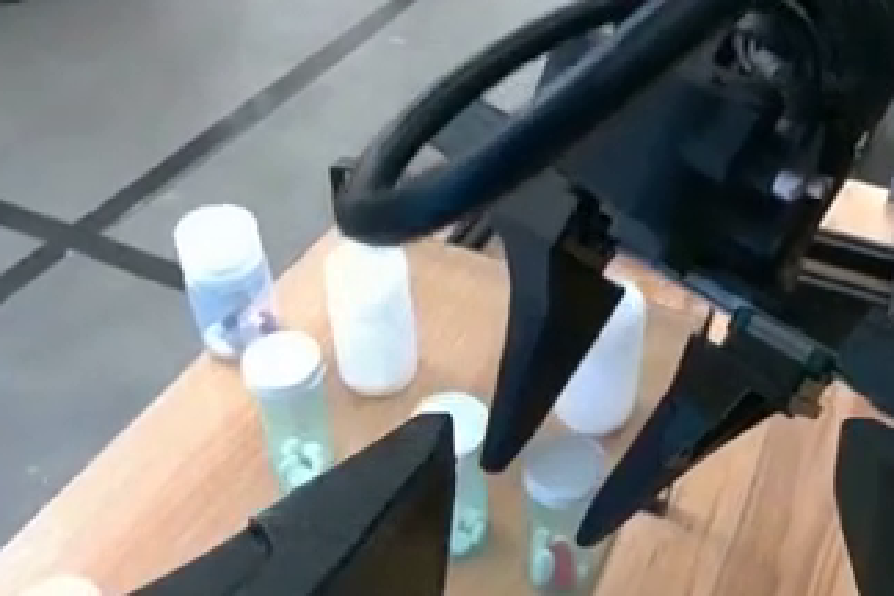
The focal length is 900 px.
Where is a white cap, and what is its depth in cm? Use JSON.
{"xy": [219, 244], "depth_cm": 36.6}
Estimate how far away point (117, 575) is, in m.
0.311
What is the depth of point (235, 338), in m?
0.390
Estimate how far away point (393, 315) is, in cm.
36.1
